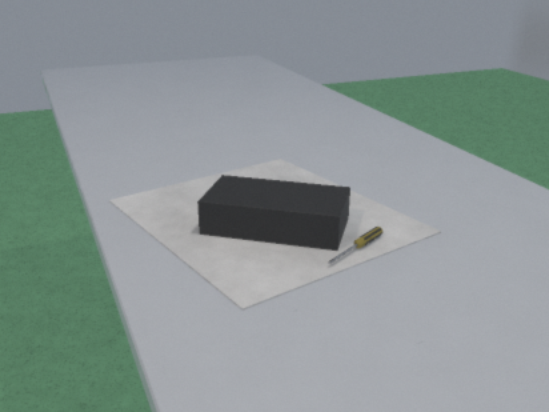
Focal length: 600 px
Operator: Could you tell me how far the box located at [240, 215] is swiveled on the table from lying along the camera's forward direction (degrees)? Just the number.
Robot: 76
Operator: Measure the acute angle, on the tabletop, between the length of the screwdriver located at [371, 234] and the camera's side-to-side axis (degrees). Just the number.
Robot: 50
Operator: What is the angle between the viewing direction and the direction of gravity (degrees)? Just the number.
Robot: 66
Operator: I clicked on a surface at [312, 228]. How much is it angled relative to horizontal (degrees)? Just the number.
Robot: 90
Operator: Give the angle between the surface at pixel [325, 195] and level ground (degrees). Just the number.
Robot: 0
